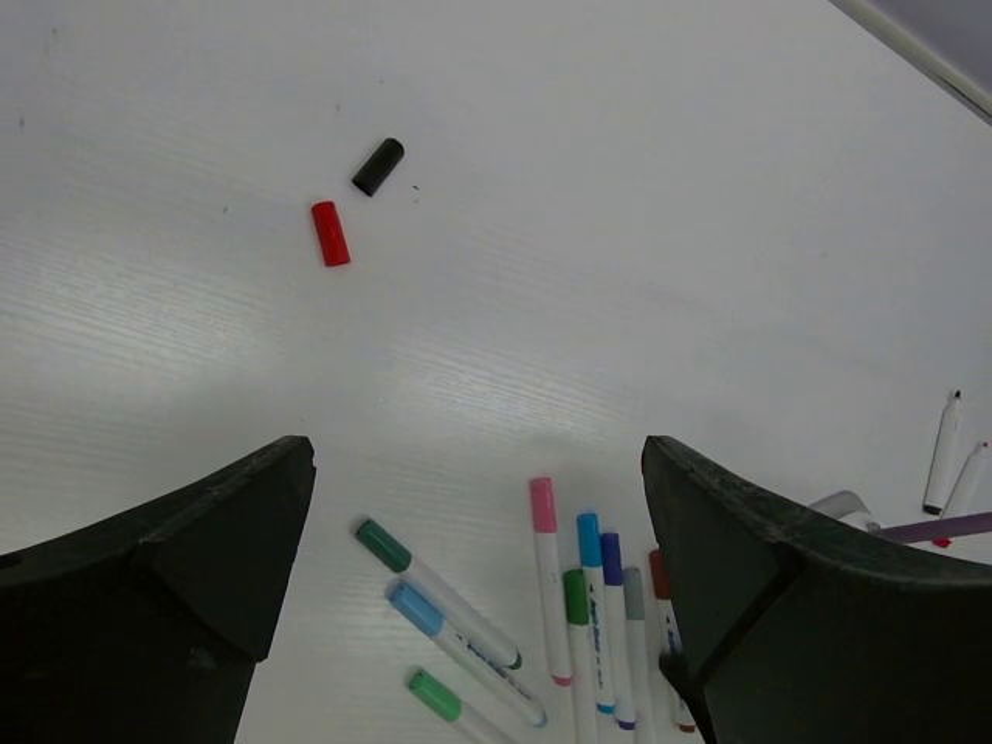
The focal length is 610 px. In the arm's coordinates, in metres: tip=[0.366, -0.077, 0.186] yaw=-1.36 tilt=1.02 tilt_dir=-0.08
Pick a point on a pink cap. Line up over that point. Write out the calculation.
Pink cap: pixel (543, 496)
Where the gripper would land: (343, 433)
Offset right in the image ≈ 0.113 m
Offset up in the image ≈ -0.037 m
Image right, in the arm's axes = (cos(yaw), sin(yaw)) = (cos(-1.36), sin(-1.36)) = (0.209, -0.978)
Image up, in the arm's axes = (-sin(yaw), cos(yaw)) = (0.978, 0.209)
Move = offset right × image right + offset up × image up = 0.113 × (0.209, -0.978) + (-0.037) × (0.978, 0.209) = (-0.013, -0.118) m
Target = tip + move = (0.366, -0.077) + (-0.013, -0.118) = (0.353, -0.195) m
Distance to move = √((-0.013)² + (-0.118)²) = 0.119 m
Lined up before the move (within 0.02 m)? 0.119 ≥ 0.02, so no
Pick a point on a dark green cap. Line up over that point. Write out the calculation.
Dark green cap: pixel (383, 546)
Where the gripper would land: (343, 433)
Offset right in the image ≈ 0.020 m
Offset up in the image ≈ -0.058 m
Image right, in the arm's axes = (cos(yaw), sin(yaw)) = (cos(-1.36), sin(-1.36)) = (0.209, -0.978)
Image up, in the arm's axes = (-sin(yaw), cos(yaw)) = (0.978, 0.209)
Move = offset right × image right + offset up × image up = 0.020 × (0.209, -0.978) + (-0.058) × (0.978, 0.209) = (-0.053, -0.032) m
Target = tip + move = (0.366, -0.077) + (-0.053, -0.032) = (0.313, -0.109) m
Distance to move = √((-0.053)² + (-0.032)²) = 0.062 m
Lined up before the move (within 0.02 m)? 0.062 ≥ 0.02, so no
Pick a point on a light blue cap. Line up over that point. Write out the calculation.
Light blue cap: pixel (408, 600)
Where the gripper would land: (343, 433)
Offset right in the image ≈ 0.034 m
Offset up in the image ≈ -0.086 m
Image right, in the arm's axes = (cos(yaw), sin(yaw)) = (cos(-1.36), sin(-1.36)) = (0.209, -0.978)
Image up, in the arm's axes = (-sin(yaw), cos(yaw)) = (0.978, 0.209)
Move = offset right × image right + offset up × image up = 0.034 × (0.209, -0.978) + (-0.086) × (0.978, 0.209) = (-0.077, -0.051) m
Target = tip + move = (0.366, -0.077) + (-0.077, -0.051) = (0.289, -0.128) m
Distance to move = √((-0.077)² + (-0.051)²) = 0.092 m
Lined up before the move (within 0.02 m)? 0.092 ≥ 0.02, so no
